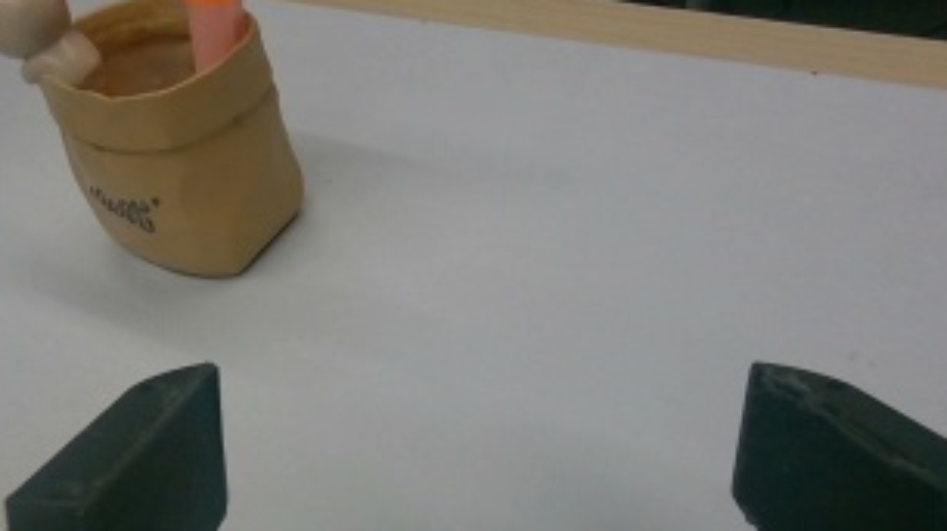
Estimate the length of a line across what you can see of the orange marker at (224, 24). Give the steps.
True span: about 1.6 cm
Endpoints: (191, 30), (243, 21)
Span in the image = sqrt((243 - 191)^2 + (30 - 21)^2) = 53 px
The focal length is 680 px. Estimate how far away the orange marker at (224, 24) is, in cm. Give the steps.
Depth = focal length * true span / span in the image = 680 * 1.6 / 53 = 20.5 cm
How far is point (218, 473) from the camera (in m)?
0.094
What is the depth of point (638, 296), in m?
0.232
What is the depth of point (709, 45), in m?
0.371
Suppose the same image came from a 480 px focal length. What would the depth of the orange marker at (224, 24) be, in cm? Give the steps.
Depth = focal length * true span / span in the image = 480 * 1.6 / 53 = 14.5 cm
